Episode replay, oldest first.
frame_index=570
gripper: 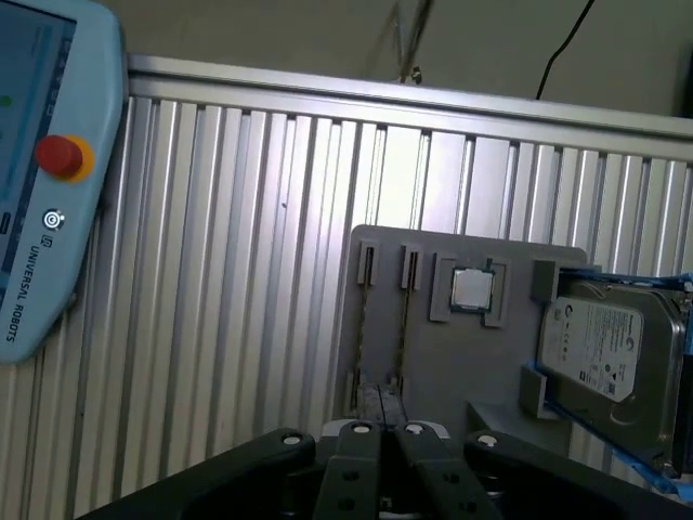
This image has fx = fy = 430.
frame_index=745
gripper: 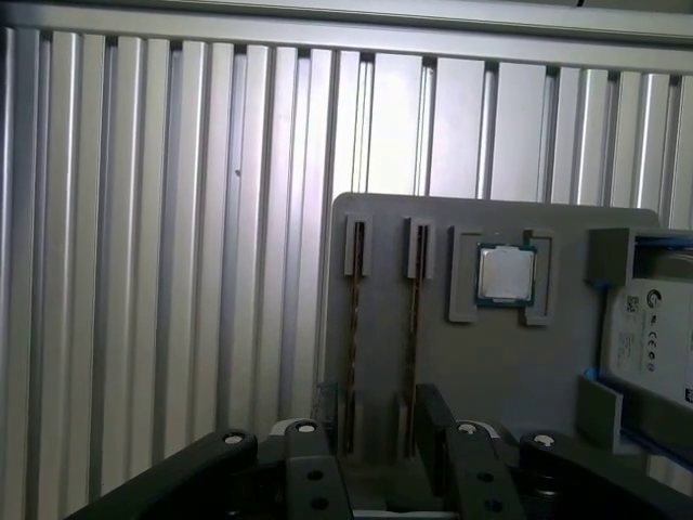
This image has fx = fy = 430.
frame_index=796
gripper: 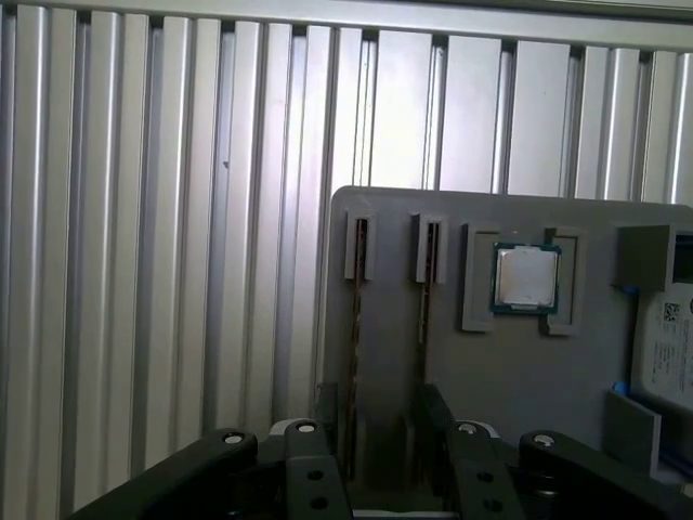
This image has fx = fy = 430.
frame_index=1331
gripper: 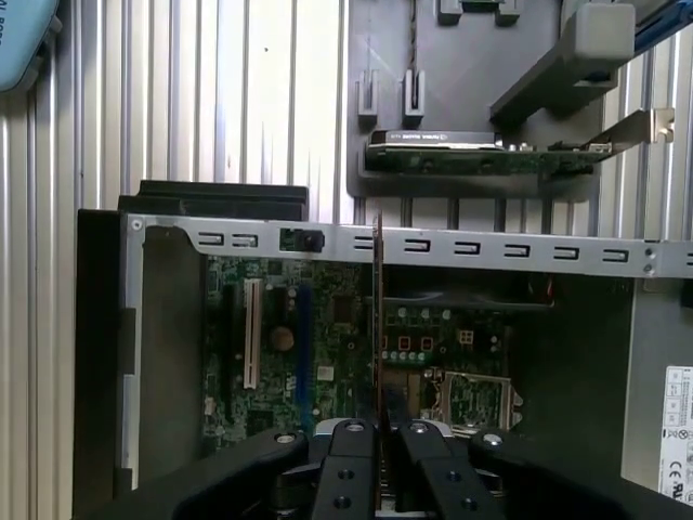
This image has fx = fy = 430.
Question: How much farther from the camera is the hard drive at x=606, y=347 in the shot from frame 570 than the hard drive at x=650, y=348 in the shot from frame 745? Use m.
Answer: 0.056 m

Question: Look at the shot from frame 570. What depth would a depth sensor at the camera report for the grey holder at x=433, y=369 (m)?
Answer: 0.372 m

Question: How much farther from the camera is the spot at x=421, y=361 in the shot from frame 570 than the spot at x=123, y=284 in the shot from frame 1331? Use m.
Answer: 0.177 m

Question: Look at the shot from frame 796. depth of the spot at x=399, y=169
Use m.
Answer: 0.240 m

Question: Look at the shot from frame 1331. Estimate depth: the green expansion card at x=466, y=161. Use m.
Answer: 0.296 m

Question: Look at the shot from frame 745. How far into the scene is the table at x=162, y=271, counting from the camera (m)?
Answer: 0.269 m

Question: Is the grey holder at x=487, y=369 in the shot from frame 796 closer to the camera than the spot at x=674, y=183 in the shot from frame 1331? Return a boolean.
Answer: True

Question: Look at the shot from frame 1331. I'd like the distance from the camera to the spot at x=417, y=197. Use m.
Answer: 0.356 m

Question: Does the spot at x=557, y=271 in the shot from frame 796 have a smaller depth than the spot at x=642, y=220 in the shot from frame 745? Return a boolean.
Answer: True

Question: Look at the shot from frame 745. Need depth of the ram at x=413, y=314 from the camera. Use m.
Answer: 0.261 m

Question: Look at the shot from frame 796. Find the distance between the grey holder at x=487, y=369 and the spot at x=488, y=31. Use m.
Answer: 0.190 m

